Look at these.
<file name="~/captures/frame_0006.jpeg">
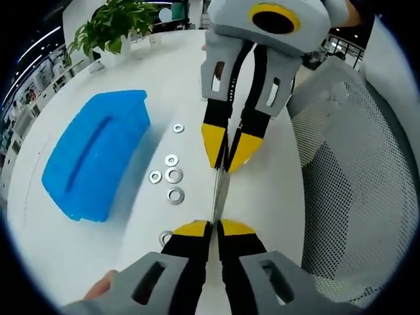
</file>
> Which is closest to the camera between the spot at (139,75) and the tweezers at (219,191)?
the tweezers at (219,191)
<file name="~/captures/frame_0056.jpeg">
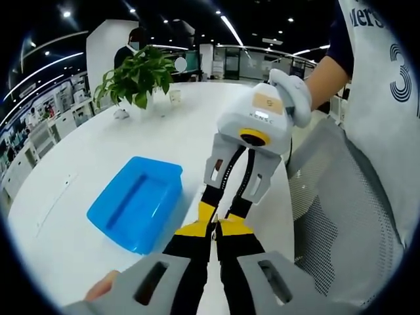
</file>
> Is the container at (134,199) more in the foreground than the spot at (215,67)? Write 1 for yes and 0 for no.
1
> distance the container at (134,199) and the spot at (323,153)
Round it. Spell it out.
forty-one centimetres
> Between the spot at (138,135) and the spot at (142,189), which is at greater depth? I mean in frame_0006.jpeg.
the spot at (138,135)
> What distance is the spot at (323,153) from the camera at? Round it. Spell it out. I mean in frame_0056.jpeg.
twenty-three centimetres
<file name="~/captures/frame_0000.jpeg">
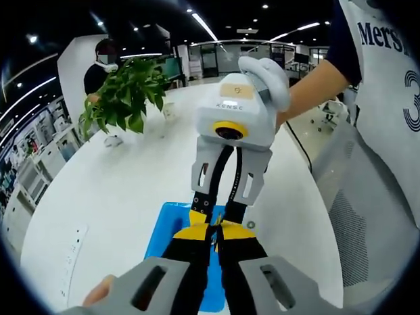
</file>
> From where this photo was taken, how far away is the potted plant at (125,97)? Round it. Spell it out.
thirty-five centimetres
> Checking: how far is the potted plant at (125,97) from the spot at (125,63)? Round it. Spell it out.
seventeen centimetres
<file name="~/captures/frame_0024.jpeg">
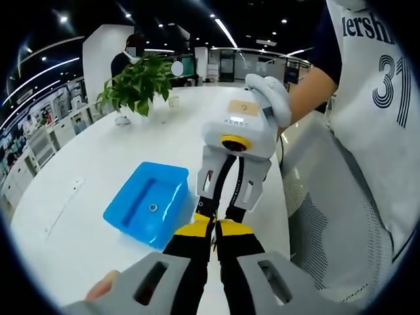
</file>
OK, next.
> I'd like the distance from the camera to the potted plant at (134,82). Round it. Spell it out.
forty-two centimetres
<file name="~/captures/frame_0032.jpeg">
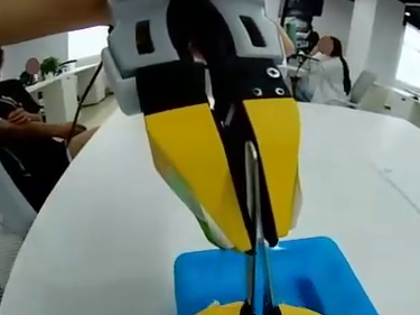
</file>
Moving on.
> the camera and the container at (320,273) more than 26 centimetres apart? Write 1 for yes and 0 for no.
0
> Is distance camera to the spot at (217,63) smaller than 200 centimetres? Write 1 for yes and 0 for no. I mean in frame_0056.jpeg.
0
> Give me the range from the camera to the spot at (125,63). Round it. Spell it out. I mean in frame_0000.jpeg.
thirty-seven centimetres
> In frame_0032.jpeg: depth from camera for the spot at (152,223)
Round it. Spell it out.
twenty-five centimetres
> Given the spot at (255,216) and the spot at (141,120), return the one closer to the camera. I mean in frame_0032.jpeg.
the spot at (255,216)
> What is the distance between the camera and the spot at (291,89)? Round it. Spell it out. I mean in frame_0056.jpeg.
ten centimetres
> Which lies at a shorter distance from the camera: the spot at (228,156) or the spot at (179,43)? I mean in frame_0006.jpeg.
the spot at (228,156)
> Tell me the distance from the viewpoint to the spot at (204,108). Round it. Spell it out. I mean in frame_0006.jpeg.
twenty-one centimetres
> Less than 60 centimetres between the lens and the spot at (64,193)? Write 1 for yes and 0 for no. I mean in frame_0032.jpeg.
1
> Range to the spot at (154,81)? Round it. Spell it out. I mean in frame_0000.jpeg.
forty-three centimetres
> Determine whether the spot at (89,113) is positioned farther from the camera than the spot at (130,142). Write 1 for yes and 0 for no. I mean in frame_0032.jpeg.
1
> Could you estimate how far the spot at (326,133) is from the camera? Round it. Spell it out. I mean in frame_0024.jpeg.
twenty-four centimetres
